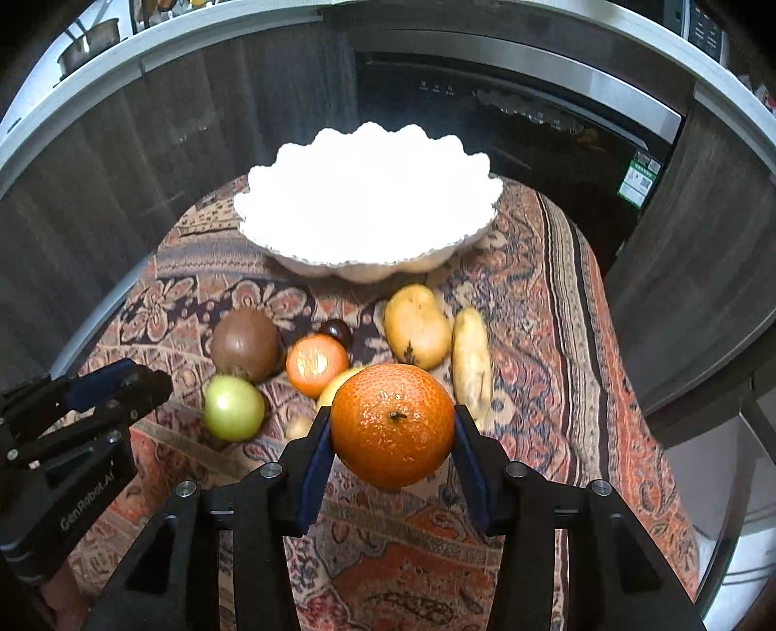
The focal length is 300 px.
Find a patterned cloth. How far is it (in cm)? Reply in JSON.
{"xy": [383, 561], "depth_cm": 15.4}
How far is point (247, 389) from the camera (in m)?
0.187
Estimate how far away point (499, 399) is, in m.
0.215
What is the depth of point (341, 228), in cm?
31.9
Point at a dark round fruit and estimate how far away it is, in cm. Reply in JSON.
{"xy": [335, 327], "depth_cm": 23.1}
